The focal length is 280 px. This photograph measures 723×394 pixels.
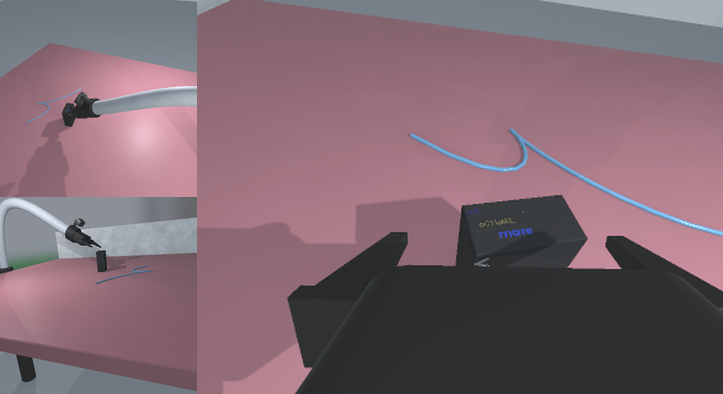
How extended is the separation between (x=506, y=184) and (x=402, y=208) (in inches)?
4.16

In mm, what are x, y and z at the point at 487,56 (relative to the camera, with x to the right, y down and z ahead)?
(51, -248, 511)

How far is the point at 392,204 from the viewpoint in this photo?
10.21 inches

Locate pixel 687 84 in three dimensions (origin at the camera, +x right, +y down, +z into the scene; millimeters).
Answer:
(427, -209, 507)

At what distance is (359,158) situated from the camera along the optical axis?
29.9 cm

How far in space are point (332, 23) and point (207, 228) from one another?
18.43 inches

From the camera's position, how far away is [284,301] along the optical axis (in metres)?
0.195

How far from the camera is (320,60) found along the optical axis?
17.43 inches

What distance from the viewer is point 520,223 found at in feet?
0.477

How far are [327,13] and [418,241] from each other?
0.569 metres

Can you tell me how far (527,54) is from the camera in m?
0.536

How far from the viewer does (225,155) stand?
289 mm

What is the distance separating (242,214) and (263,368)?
0.419 feet

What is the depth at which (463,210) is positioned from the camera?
0.493 ft

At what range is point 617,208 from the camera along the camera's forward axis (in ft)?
0.901

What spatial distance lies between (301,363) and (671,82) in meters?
0.671

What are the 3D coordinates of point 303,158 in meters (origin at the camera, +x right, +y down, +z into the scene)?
(-0.153, -0.037, 0.293)

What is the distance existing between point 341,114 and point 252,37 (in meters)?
0.266
